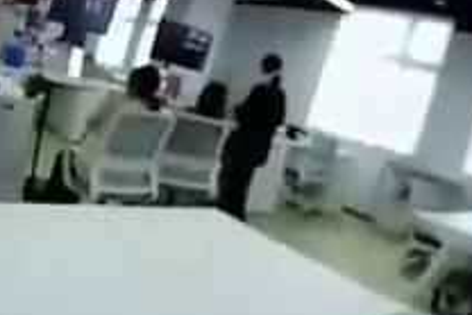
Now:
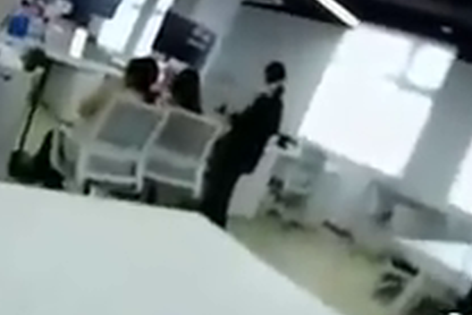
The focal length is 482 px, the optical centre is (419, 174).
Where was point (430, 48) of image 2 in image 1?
[427, 24]
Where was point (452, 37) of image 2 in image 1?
[447, 9]
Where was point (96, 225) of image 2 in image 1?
[112, 233]
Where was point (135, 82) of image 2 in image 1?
[137, 92]
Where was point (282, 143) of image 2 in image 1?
[291, 134]
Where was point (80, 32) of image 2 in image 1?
[76, 52]
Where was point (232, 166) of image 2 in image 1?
[244, 161]
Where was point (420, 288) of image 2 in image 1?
[446, 260]
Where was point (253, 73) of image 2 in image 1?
[251, 67]
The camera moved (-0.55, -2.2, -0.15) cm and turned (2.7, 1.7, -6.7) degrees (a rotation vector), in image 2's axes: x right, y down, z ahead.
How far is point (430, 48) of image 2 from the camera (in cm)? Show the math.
Same point in image 1: (427, 24)
Lens distortion: too large to triangulate
Depth by eye ≈ 525.7 cm
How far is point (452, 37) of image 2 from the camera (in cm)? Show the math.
Same point in image 1: (447, 9)
Lens distortion: too large to triangulate
Depth by eye ≈ 496.7 cm
